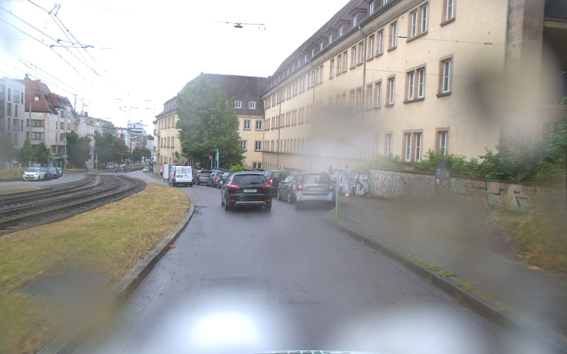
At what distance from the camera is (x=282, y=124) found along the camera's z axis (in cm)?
7452

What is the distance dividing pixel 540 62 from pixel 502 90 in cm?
188

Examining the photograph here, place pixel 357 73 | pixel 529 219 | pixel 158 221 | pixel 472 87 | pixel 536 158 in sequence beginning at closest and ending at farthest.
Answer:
1. pixel 529 219
2. pixel 158 221
3. pixel 536 158
4. pixel 472 87
5. pixel 357 73

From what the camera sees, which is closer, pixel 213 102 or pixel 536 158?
pixel 536 158

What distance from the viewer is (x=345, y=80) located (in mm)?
44408

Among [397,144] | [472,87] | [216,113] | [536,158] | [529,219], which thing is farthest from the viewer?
[216,113]

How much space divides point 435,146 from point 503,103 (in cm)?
637

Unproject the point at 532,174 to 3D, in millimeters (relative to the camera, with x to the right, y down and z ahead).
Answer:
(8803, 18, 17189)

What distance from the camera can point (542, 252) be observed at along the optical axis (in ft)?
24.5

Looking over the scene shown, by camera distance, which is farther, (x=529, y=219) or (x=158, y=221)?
(x=158, y=221)

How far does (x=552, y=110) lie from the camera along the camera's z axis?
2141 cm

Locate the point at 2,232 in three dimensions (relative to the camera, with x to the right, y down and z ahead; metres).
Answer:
(-6.44, 1.26, 10.75)

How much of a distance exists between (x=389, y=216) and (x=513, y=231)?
247 inches

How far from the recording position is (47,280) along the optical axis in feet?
19.7

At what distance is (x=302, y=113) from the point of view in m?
61.8

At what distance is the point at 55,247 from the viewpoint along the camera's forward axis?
8126 mm

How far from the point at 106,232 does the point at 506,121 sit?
18336 millimetres

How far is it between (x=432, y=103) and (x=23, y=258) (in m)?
25.2

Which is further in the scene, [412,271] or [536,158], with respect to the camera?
[536,158]

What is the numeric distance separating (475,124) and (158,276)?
20.8m

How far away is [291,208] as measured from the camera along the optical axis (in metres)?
19.3

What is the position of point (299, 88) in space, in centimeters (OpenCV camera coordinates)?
(154, -1085, 6355)

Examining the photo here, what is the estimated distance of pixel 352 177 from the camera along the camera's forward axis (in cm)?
2743
